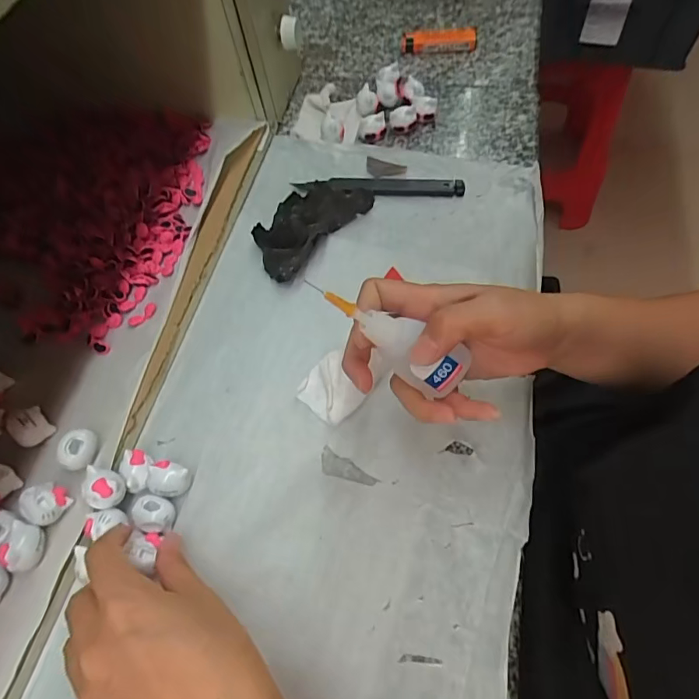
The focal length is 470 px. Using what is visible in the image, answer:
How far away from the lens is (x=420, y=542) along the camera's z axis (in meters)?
0.277

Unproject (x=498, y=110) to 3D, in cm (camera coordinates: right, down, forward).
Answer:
(14.4, -23.1, 45.4)

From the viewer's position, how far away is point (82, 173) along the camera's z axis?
41.3cm

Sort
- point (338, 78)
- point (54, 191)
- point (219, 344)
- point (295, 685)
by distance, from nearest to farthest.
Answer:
point (295, 685) < point (219, 344) < point (54, 191) < point (338, 78)

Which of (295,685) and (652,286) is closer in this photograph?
(295,685)

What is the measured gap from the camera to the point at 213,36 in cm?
39.1

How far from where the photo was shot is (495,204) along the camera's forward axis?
0.402 m

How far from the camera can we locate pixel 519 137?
1.437ft

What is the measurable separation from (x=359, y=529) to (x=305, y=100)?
16.13 inches

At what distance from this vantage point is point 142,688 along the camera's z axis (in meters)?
0.191

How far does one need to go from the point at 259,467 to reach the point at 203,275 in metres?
0.161

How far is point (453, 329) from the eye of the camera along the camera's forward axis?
225 mm

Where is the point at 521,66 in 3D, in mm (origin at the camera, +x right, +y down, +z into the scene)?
(181, -299, 495)

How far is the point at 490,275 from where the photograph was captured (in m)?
0.361

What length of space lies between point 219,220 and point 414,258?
164mm

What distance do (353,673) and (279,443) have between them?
135 mm

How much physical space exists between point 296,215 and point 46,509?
0.272m

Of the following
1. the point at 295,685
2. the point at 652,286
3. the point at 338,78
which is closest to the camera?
the point at 295,685

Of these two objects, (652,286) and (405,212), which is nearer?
(405,212)

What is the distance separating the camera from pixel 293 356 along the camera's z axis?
1.112ft

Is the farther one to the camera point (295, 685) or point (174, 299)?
point (174, 299)

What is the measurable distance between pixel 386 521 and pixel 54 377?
0.254 meters

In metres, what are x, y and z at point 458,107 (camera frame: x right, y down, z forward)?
(0.108, -0.240, 0.465)
